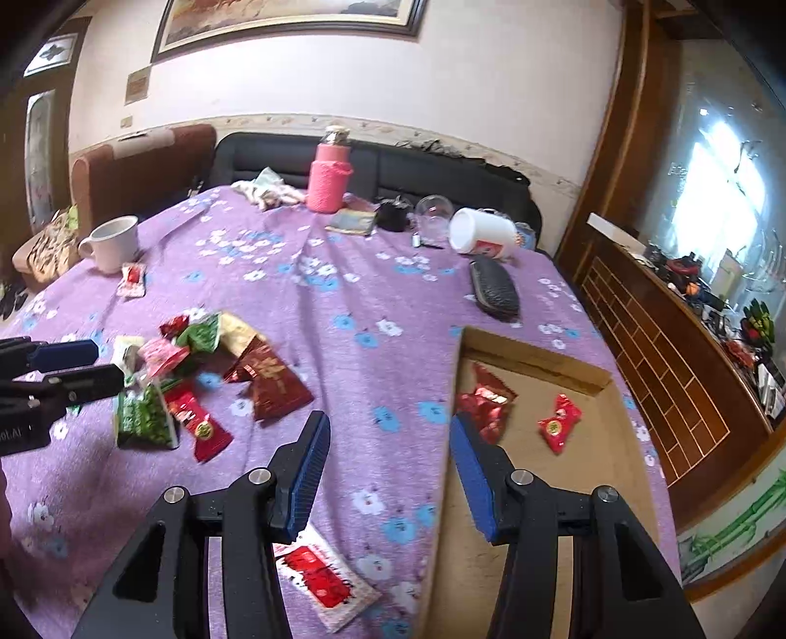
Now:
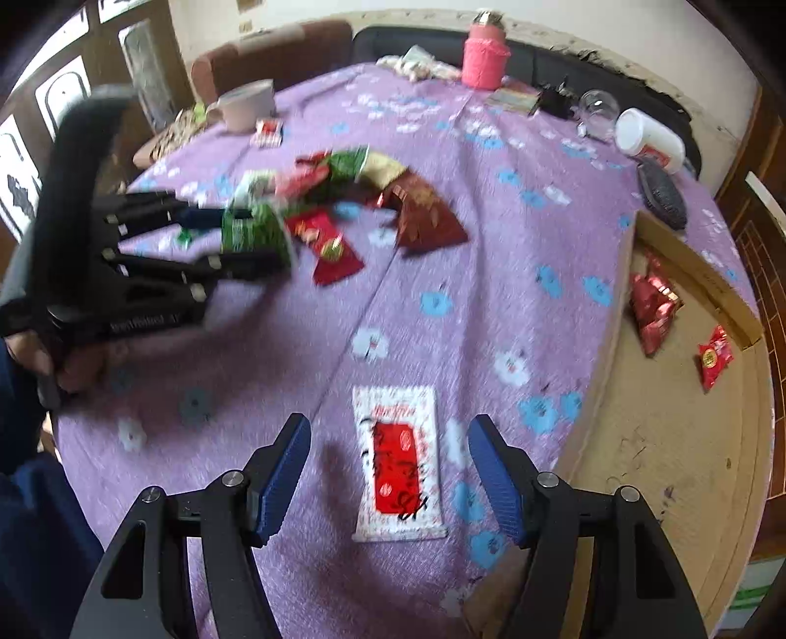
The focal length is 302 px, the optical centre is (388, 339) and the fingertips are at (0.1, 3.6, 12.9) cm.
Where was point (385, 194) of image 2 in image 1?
[238, 370]
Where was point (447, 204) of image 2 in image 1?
[291, 368]
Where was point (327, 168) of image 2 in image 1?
[188, 344]
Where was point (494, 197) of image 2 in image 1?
[332, 347]
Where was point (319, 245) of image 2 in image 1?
[192, 425]
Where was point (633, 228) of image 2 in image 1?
[458, 350]
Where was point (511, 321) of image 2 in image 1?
[360, 464]
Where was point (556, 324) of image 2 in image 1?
[399, 456]
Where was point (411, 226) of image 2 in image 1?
[264, 398]
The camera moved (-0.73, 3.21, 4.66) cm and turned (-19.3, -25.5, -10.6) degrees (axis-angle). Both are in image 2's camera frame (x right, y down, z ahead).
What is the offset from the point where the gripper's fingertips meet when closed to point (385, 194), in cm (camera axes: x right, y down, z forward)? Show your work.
Same point in image 1: (238, 370)
Lens distortion: too large to triangulate
Depth by eye ≈ 18.7 cm
Right of the camera ≈ -0.2 cm
Down from the camera ≈ -9.7 cm
From the fingertips = (right, down, depth) - fingertips = (-0.2, -9.7, 18.7) - (0.1, 3.6, 12.9) = (-0.3, -13.3, 5.8) cm
Between the fingers? no
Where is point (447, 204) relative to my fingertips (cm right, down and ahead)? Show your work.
Same point in image 1: (291, 368)
Lens distortion: too large to triangulate
Depth by eye ≈ 19.1 cm
Right of the camera ≈ 4.1 cm
Down from the camera ≈ -9.3 cm
From the fingertips = (right, down, depth) - fingertips = (4.1, -9.3, 19.1) - (0.1, 3.6, 12.9) = (4.0, -12.9, 6.2) cm
Between the fingers? no
